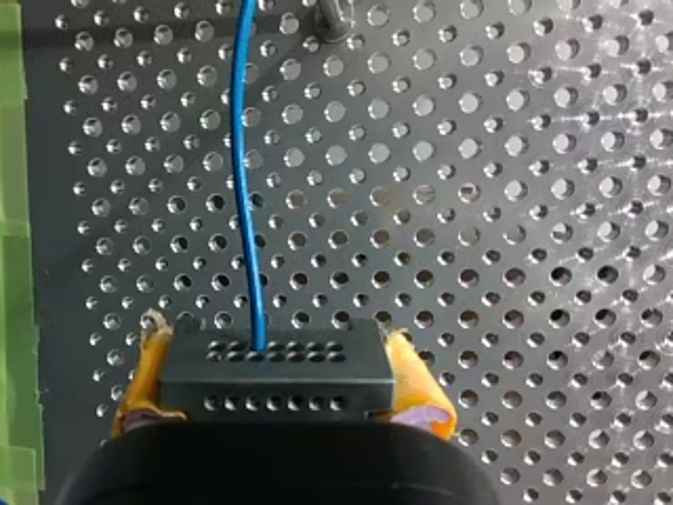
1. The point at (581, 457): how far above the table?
0.0 centimeters
